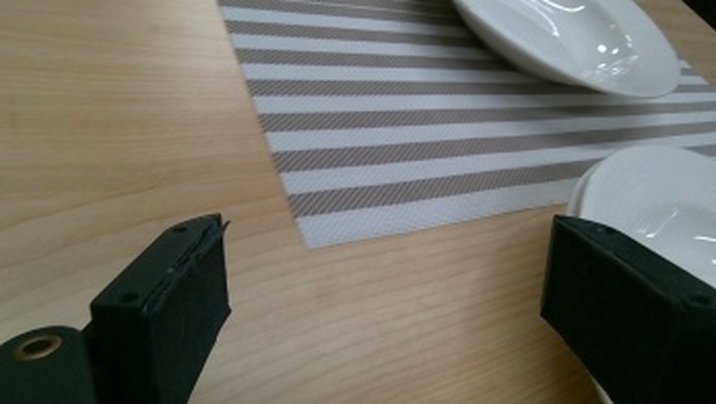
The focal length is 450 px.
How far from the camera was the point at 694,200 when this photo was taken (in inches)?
8.42

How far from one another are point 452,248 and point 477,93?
0.399 ft

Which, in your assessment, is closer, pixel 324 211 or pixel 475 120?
pixel 324 211

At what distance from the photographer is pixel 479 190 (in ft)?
0.741

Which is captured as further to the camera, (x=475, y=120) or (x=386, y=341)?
(x=475, y=120)

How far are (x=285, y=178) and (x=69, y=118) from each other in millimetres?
85

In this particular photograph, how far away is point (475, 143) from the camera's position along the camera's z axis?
24.7cm

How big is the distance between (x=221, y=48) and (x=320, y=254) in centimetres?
11.8

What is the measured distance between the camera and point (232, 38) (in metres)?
0.226

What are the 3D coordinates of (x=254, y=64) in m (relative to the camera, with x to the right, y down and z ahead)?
(-0.051, -0.067, 0.221)

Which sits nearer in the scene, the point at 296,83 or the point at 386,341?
the point at 386,341

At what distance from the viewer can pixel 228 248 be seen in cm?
16.1

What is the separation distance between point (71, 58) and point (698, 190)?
0.940ft

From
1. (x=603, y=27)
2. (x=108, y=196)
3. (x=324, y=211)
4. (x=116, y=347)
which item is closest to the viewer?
(x=116, y=347)

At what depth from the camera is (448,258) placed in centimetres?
19.4

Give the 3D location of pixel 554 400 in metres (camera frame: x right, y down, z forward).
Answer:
(0.076, 0.077, 0.172)

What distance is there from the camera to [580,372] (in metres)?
0.184

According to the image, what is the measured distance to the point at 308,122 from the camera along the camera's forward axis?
0.211m

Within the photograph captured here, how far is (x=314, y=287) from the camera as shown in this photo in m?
0.164

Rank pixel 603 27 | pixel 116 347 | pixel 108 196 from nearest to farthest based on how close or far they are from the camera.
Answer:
pixel 116 347, pixel 108 196, pixel 603 27

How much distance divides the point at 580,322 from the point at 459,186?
14.3 cm

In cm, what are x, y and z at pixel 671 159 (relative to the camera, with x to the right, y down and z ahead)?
(14.5, -1.9, 21.0)

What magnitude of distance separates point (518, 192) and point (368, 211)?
9.1cm
